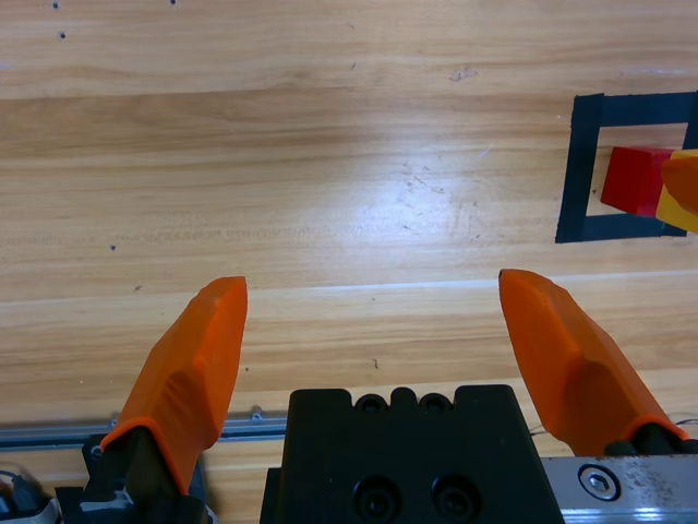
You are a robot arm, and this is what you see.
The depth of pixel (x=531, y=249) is 0.321 meters.
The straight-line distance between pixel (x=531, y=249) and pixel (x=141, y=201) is 0.285 meters.
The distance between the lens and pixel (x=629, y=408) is 0.084 meters.
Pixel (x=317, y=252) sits 0.316 meters from the camera.
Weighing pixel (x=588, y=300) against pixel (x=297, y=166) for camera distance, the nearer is pixel (x=297, y=166).
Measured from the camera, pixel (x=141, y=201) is 0.298 meters away.
